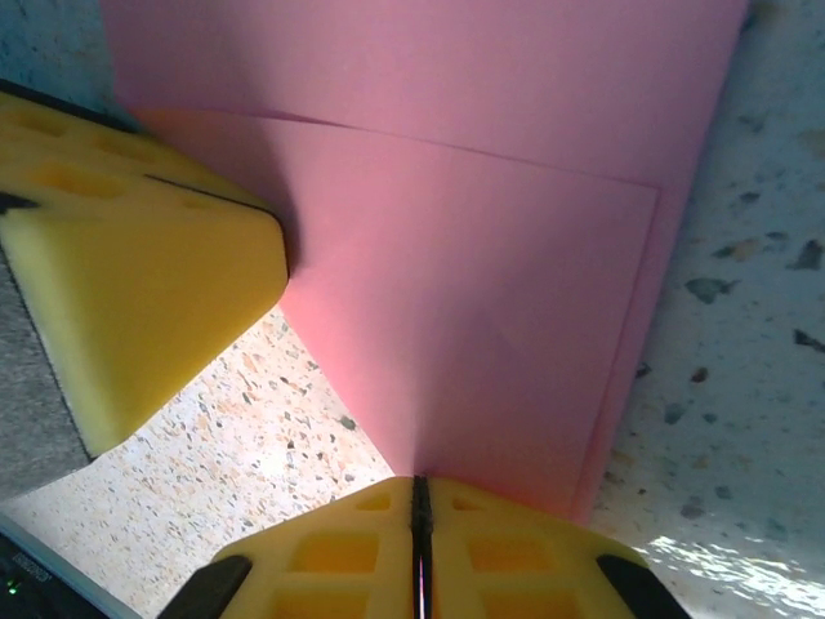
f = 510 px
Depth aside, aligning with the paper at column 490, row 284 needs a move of 10mm right and 44mm up.
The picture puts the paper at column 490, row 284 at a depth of 73mm.
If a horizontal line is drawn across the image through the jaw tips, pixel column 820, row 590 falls below it.
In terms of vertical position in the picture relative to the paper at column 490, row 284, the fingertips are further down.
